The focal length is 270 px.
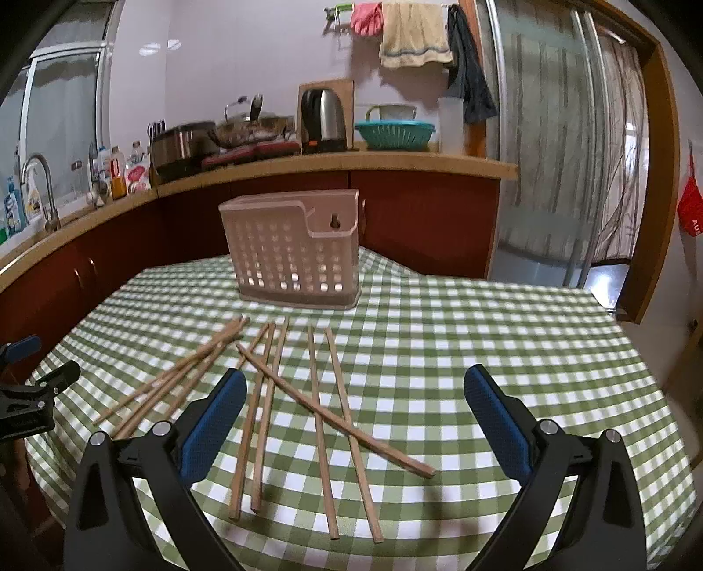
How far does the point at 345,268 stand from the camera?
330mm

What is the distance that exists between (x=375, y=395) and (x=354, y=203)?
22.8 cm

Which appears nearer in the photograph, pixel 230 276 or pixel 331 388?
pixel 331 388

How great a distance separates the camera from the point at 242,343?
0.307 m

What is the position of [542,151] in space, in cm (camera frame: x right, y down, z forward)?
(102.8, -78.9, 103.6)

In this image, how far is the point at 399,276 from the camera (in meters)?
0.432

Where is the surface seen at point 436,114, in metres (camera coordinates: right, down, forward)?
(0.349, -0.768, 0.910)

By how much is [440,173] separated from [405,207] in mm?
124

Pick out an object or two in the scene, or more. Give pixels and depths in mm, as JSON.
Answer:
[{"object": "teal colander", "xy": [396, 131], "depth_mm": 762}, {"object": "pale slotted utensil holder", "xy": [292, 254], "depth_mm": 325}, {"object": "kettle", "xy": [323, 116], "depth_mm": 678}, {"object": "scattered chopsticks", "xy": [313, 407], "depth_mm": 222}, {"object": "kitchen counter", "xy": [308, 162], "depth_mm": 599}]

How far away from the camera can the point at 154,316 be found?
0.357 meters

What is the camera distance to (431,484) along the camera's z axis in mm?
156

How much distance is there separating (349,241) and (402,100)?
99.8cm

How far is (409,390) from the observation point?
0.789ft

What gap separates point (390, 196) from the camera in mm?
622

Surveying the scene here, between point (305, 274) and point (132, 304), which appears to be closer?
point (305, 274)

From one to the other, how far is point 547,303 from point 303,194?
0.403 m

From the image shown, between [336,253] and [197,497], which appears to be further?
[336,253]

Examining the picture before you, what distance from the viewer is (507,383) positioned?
231 millimetres
